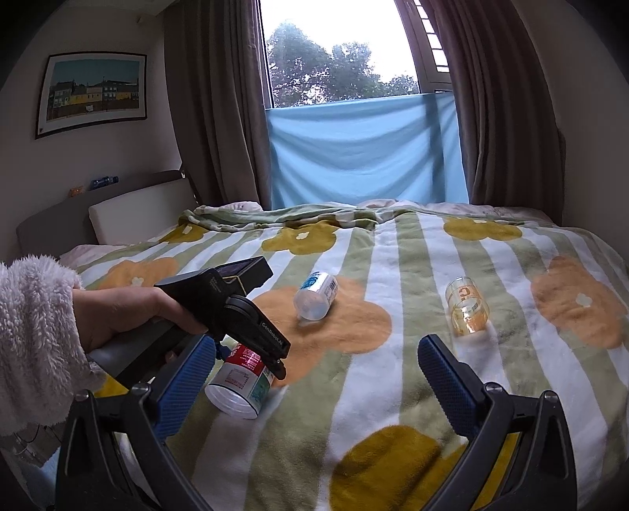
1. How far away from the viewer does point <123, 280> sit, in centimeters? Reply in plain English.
Point <123, 280> appears at a camera distance of 56 cm.
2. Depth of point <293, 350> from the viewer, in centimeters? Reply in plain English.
The estimated depth of point <293, 350> from the camera is 34 cm.
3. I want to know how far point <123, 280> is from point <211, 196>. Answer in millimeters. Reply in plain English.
The segment joining point <123, 280> and point <211, 196> has a length of 871 mm.
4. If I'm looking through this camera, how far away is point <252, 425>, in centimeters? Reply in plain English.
The estimated depth of point <252, 425> from the camera is 22 cm.
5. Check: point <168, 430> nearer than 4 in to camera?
yes
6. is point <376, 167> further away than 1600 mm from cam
no
